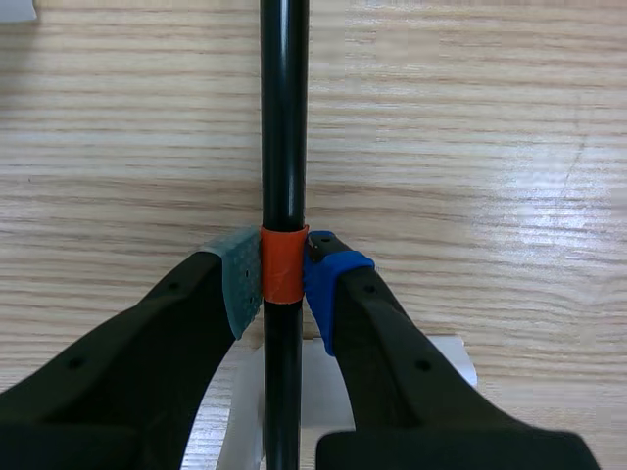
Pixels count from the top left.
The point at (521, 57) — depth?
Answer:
112 mm
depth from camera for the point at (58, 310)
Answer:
145 mm
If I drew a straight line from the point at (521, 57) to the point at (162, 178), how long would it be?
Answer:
117 mm
